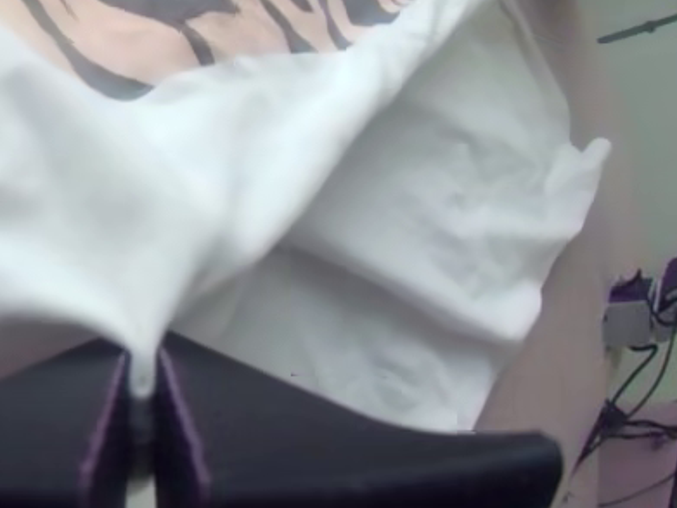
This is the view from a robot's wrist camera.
Answer this for the image: the spot at pixel (570, 507) closer to the camera than the spot at pixel (82, 35)? Reply YES or NO. NO
Depth check: which is nearer the camera, the spot at pixel (593, 468) or the spot at pixel (326, 479)? the spot at pixel (326, 479)
How far away does the spot at pixel (570, 375) sit from the point where this was shot? 56.9 cm
